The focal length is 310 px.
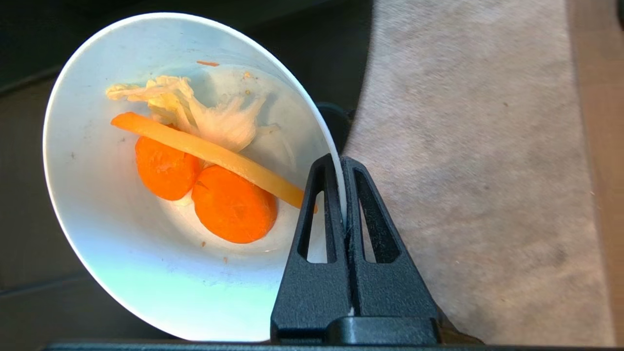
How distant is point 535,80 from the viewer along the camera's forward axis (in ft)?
2.293

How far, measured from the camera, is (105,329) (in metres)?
0.419

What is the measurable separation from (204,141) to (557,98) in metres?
0.829

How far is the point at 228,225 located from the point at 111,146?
0.068m

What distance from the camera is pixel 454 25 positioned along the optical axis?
0.704 m

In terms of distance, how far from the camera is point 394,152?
2.490 ft

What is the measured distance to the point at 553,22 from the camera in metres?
0.675

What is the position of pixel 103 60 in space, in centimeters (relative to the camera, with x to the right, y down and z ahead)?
(-8.3, -4.6, 12.3)

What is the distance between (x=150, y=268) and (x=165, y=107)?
0.258 ft

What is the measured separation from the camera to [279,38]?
0.321 metres

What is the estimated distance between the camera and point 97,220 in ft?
0.475

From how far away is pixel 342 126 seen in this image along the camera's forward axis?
32.3 cm

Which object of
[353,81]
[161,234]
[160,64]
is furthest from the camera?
[353,81]

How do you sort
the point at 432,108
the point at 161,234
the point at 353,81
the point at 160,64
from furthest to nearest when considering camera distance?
the point at 432,108
the point at 353,81
the point at 161,234
the point at 160,64

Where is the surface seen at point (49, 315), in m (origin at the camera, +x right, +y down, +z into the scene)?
(-0.364, 0.188, 0.427)

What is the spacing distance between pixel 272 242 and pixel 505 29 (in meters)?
0.774

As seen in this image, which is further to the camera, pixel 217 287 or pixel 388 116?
pixel 388 116

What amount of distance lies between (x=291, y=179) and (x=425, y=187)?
650 millimetres

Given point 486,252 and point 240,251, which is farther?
point 486,252

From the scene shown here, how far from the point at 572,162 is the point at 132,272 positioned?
2.927 feet

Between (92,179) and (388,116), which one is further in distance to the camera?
(388,116)

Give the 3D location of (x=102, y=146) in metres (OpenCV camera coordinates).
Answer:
(-0.100, -0.015, 0.147)

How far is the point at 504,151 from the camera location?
72.5cm
